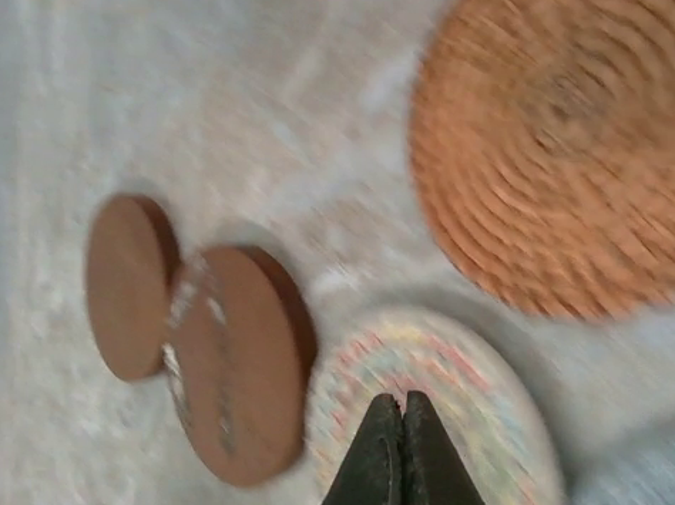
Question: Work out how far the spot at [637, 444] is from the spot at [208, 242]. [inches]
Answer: approx 8.3 in

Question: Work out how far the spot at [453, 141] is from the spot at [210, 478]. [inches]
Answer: approx 8.7 in

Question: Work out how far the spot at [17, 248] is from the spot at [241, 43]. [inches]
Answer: approx 14.4 in

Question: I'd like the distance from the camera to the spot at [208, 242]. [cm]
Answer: Roughly 28.6 cm.

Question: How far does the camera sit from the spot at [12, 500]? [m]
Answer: It's 0.565 m away.

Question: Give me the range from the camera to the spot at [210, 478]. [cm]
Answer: Roughly 29.8 cm from the viewpoint.

